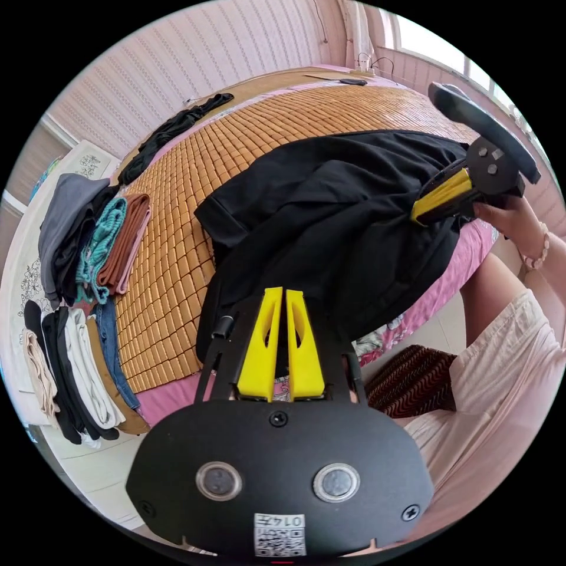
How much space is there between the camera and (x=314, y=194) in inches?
8.38

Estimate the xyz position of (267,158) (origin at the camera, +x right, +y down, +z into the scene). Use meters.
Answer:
(-0.039, -0.286, 0.297)

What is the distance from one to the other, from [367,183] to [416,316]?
0.798 ft

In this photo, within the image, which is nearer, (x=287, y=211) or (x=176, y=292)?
(x=287, y=211)

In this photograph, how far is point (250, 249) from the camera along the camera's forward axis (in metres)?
0.218

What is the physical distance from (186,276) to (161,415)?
1.172 feet

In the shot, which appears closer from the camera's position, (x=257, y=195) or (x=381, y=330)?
(x=381, y=330)

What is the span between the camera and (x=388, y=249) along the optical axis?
7.50 inches

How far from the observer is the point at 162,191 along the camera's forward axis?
403 mm

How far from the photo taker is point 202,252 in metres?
0.301

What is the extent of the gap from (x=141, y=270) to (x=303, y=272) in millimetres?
431

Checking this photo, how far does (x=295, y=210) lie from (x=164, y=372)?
40.1cm

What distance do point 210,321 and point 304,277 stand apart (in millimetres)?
141

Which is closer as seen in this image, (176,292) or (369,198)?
(369,198)

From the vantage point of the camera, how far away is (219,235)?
259 mm

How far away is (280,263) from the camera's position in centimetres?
21.0

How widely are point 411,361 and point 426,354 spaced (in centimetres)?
7.1

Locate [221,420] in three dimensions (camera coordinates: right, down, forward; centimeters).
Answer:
(-2.2, 4.5, 4.4)

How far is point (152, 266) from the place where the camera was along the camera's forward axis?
1.094 feet

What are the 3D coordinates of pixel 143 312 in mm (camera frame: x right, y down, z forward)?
(-344, 57, 313)

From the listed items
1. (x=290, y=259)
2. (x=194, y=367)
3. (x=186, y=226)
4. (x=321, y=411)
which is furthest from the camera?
(x=186, y=226)

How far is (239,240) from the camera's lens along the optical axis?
0.796 feet

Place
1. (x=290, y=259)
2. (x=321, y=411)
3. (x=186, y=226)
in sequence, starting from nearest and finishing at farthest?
(x=321, y=411), (x=290, y=259), (x=186, y=226)
